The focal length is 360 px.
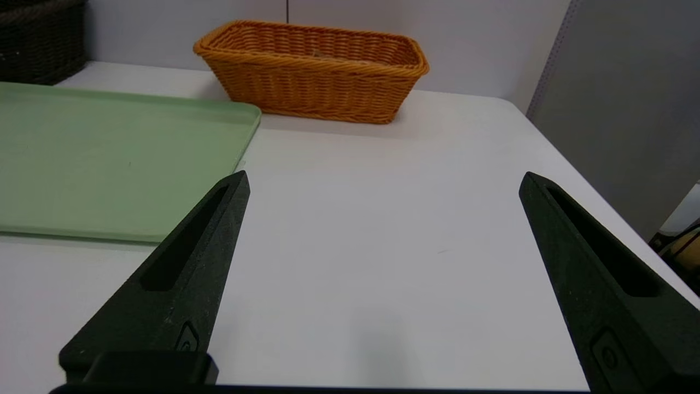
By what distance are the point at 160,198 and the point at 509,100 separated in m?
0.592

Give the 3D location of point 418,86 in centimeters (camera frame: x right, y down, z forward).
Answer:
(11.7, -20.0, 63.0)

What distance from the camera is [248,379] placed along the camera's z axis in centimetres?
20.0

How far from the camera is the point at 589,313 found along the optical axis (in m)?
0.081

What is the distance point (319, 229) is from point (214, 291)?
0.216 meters

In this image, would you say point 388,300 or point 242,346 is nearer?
point 242,346

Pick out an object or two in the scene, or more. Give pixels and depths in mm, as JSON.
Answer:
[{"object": "orange basket", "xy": [312, 73], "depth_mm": 429}]

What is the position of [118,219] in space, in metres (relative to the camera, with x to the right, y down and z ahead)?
(-0.192, 0.017, 0.290)

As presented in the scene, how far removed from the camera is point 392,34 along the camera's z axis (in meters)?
0.566

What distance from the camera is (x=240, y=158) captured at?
384 mm

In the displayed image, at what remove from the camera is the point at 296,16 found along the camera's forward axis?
576 millimetres

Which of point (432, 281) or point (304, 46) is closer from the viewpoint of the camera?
point (432, 281)

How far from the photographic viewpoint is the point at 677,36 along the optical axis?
22.58 inches

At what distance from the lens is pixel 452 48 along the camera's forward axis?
1.958 ft

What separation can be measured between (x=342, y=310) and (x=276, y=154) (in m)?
0.217

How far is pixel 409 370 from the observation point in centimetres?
21.3

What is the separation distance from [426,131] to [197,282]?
17.55 inches

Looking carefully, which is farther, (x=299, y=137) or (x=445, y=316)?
(x=299, y=137)
